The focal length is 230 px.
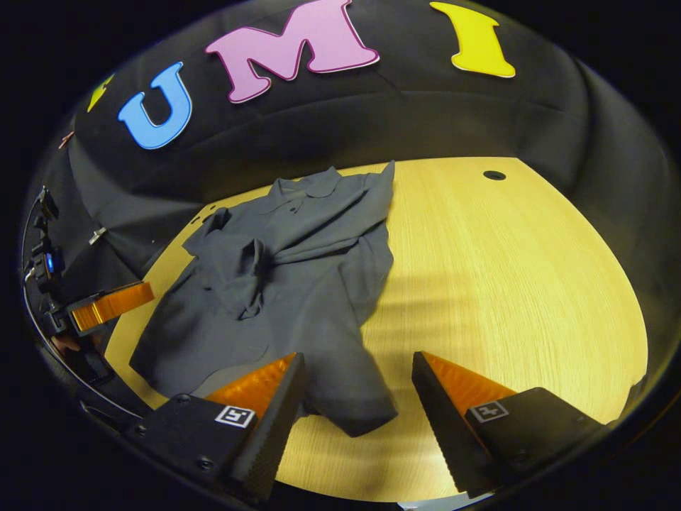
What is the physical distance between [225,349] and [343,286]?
18.9cm

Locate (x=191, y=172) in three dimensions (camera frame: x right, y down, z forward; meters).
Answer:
(-0.497, -0.316, 0.593)

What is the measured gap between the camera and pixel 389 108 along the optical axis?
39.7 centimetres

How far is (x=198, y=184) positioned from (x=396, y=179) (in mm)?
659

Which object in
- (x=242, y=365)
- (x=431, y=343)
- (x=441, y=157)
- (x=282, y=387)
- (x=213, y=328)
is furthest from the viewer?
(x=441, y=157)

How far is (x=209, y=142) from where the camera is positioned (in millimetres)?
491

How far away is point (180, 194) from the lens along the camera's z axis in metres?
0.69

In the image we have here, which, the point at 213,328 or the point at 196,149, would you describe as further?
the point at 196,149

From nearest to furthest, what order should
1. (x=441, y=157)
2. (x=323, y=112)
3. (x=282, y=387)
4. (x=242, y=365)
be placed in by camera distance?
1. (x=282, y=387)
2. (x=242, y=365)
3. (x=323, y=112)
4. (x=441, y=157)

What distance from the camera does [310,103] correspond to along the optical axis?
0.40 meters

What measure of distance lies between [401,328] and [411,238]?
0.16 metres

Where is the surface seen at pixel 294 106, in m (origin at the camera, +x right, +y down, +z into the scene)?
(-0.111, -0.388, 0.408)

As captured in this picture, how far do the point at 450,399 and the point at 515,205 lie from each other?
1.243 feet

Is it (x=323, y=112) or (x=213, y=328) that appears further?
(x=323, y=112)

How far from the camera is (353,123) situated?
44.6cm

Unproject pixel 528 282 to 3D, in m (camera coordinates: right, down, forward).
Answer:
(0.216, 0.033, 0.196)

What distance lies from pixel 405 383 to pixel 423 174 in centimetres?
46.4

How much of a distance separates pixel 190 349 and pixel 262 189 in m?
0.56

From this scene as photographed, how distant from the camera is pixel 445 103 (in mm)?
353

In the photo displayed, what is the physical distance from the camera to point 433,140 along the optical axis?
1.502ft

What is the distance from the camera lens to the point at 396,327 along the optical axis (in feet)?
0.72

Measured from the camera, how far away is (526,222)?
0.26m

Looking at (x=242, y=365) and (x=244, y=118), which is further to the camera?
(x=244, y=118)
